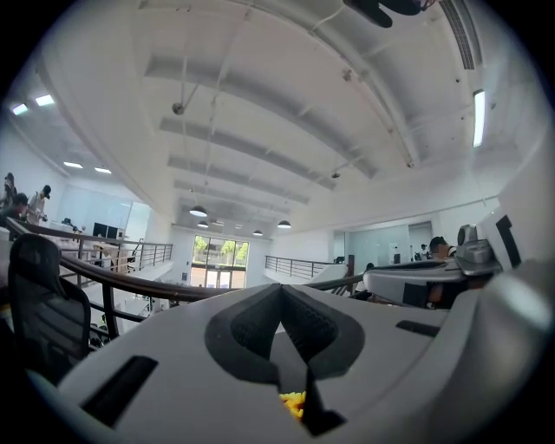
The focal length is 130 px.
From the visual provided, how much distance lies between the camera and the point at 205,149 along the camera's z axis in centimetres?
313.7

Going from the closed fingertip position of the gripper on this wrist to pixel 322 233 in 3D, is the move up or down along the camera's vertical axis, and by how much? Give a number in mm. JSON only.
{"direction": "down", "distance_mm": 514}

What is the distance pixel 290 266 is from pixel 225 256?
11.009 ft

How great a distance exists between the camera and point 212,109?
1.598 m

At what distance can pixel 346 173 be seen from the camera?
12.131ft

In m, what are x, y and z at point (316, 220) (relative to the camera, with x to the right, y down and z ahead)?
(1.531, 0.049, 5.332)

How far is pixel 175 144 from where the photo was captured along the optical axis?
9.157ft

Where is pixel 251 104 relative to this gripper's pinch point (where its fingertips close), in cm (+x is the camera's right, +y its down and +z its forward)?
(-46.1, -197.4, 164.7)

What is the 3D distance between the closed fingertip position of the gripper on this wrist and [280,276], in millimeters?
6591

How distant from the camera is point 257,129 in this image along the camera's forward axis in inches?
102.65

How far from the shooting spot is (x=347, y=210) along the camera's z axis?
4.325 m

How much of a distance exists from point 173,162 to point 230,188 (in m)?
2.250

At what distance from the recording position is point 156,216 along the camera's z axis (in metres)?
3.954

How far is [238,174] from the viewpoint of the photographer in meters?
4.467

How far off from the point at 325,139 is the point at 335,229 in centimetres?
326.6

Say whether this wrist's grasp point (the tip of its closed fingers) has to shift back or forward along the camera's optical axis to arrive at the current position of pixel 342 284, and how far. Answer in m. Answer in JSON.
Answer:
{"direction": "forward", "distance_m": 1.088}

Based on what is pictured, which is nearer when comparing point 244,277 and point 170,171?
point 170,171

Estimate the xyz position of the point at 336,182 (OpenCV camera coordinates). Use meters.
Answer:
(2.022, -1.318, 4.377)

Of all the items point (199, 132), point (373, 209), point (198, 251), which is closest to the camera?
point (199, 132)

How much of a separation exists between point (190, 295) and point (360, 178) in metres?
4.799

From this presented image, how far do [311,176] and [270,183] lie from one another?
1.626m

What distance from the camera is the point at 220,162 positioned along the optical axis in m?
3.764

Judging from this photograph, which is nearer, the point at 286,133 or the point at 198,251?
the point at 286,133

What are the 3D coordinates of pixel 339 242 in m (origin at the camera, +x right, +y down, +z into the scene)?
(2.639, 1.003, 5.417)

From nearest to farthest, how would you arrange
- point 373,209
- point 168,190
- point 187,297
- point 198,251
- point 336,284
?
point 187,297 → point 336,284 → point 373,209 → point 168,190 → point 198,251

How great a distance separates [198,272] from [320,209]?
6.720 meters
